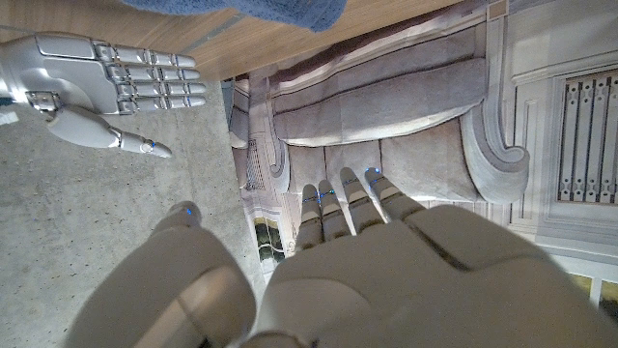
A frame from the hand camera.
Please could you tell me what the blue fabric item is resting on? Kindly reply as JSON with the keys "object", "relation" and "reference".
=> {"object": "blue fabric item", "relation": "on", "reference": "wooden surface"}
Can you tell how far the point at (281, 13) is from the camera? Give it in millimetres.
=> 164
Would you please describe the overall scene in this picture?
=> The view is from a robot's wrist, with a large robotic hand in the foreground and another silvery robotic hand at the upper left. Behind them are a speckled grey floor, the edge of a wooden surface, and a backdrop showing a pale sofa and wall panelling. Part of a blue fabric item is visible at the top edge.
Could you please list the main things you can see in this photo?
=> I can see two robotic hands, a wooden surface, a blue fabric item, a speckled grey floor, and what looks like a printed image of a sofa against a panelled wall.
